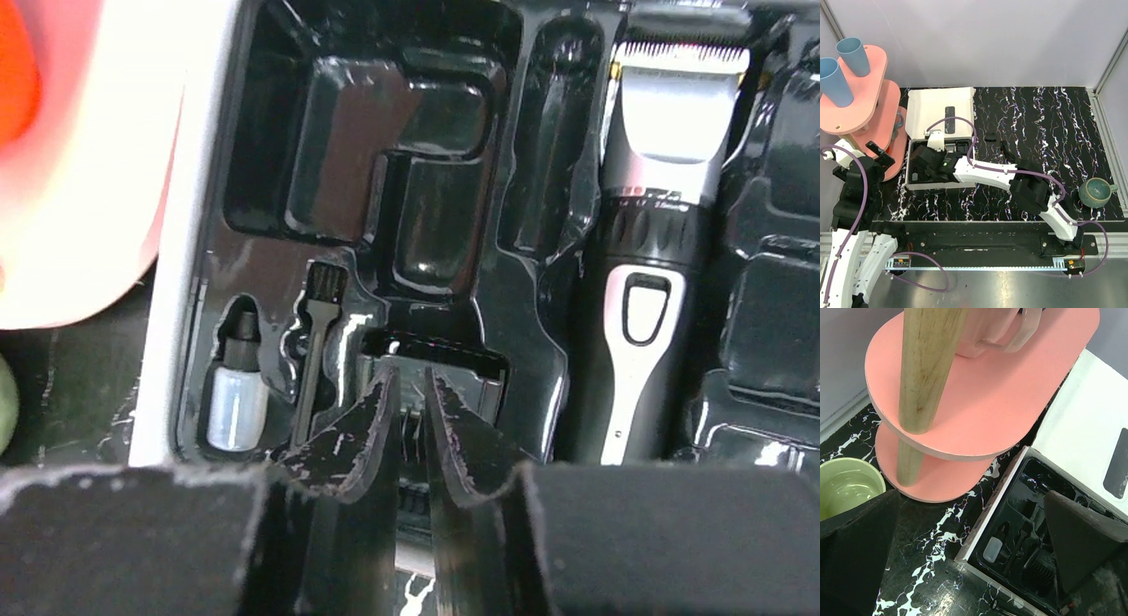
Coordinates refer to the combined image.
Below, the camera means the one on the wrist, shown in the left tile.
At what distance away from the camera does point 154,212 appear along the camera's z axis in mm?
226

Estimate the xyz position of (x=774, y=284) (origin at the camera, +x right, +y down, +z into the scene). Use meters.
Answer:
(0.119, -0.010, 0.164)

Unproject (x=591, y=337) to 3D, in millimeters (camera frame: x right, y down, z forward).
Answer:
(59, 8, 168)

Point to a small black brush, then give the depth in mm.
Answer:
[312, 341], 185 mm

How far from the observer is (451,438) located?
9.5 cm

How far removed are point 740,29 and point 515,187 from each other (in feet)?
0.290

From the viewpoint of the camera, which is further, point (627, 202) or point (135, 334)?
point (135, 334)

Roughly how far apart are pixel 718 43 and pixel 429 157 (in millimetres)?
109

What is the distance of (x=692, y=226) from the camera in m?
0.161

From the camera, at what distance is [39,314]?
9.40 inches

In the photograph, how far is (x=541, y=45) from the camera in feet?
0.555

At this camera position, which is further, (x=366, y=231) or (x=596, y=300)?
(x=366, y=231)

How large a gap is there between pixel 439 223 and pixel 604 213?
67mm

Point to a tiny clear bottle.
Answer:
(236, 406)

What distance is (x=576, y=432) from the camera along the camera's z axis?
17.2 centimetres

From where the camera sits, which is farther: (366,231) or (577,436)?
(366,231)

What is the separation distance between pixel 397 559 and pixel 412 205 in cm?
13.5

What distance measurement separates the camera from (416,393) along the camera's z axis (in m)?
0.178

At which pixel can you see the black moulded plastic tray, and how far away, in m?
(358,154), 0.223 m

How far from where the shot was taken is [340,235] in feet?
0.730
